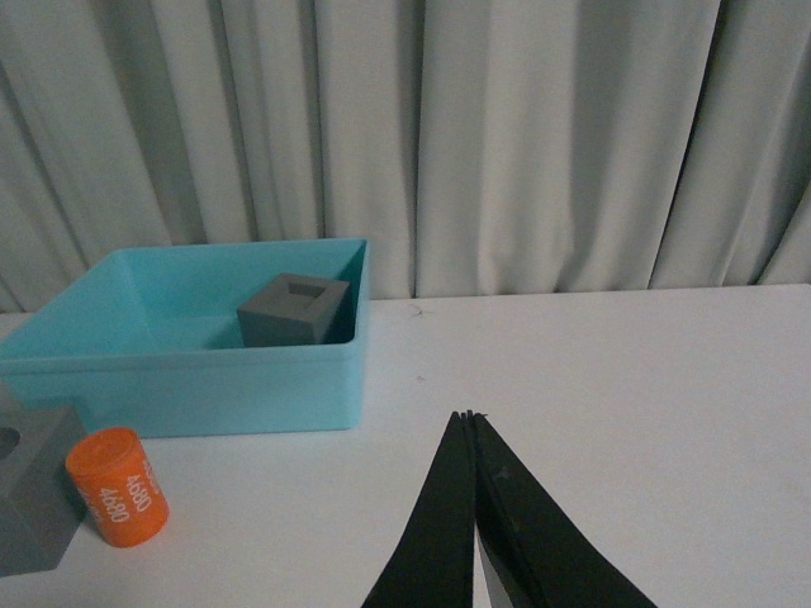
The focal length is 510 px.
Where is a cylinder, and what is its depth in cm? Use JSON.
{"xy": [115, 489], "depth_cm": 34.9}
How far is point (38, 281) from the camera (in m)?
0.680
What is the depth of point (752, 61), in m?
0.521
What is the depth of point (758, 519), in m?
0.387
